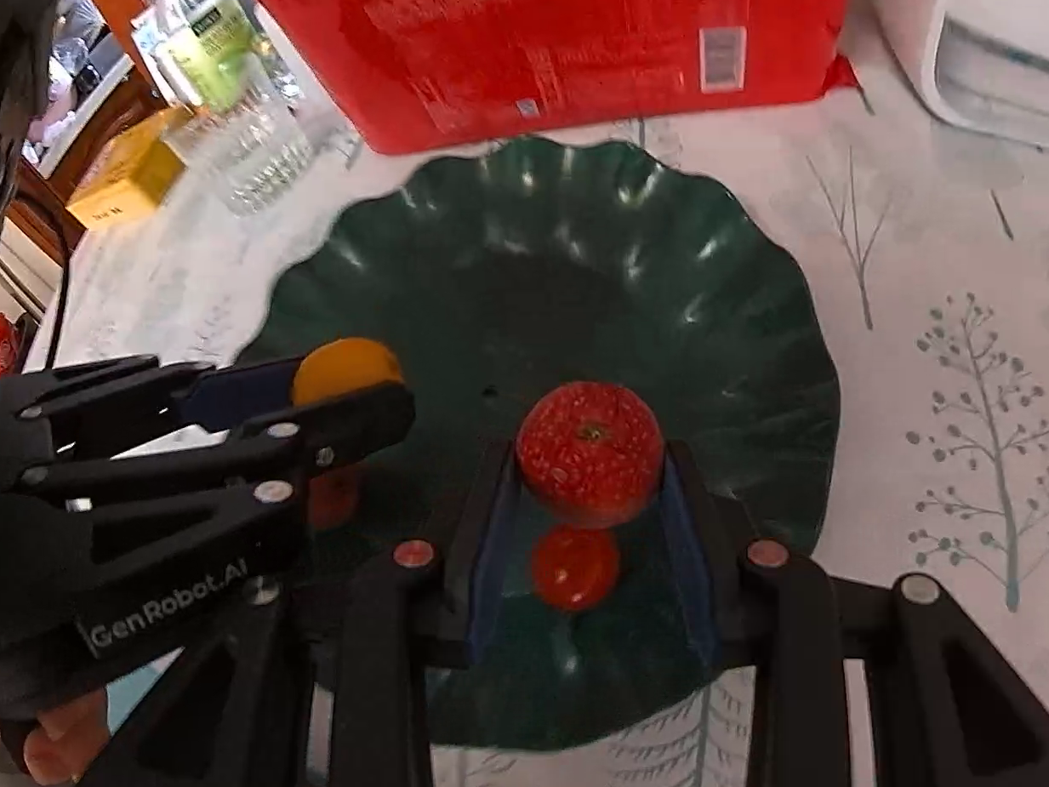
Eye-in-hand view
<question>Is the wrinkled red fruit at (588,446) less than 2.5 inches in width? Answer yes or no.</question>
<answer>Yes.</answer>
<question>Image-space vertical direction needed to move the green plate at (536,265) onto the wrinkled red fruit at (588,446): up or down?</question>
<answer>Down.</answer>
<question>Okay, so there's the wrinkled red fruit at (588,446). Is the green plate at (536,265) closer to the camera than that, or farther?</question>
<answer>Farther.</answer>
